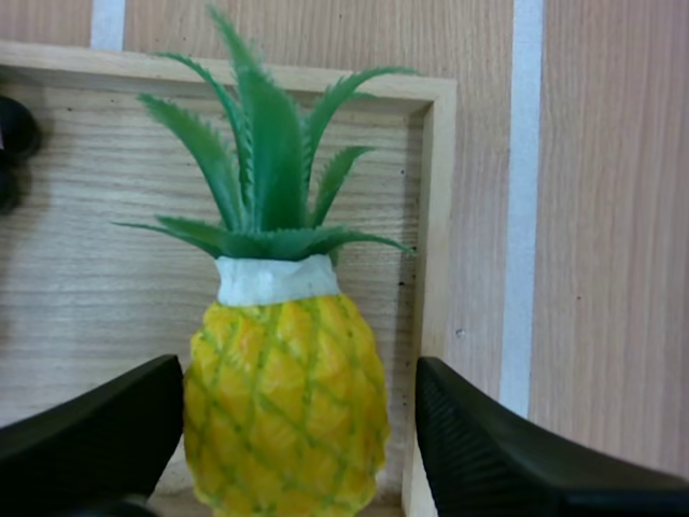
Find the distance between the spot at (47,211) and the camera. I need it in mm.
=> about 150 mm
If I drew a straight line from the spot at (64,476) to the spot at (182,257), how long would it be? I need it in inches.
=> about 3.6 in
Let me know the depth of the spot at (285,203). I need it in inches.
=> about 4.1 in
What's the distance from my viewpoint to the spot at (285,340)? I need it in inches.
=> about 3.9 in
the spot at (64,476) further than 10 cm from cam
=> no
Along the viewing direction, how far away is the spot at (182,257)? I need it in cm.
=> about 15.2 cm
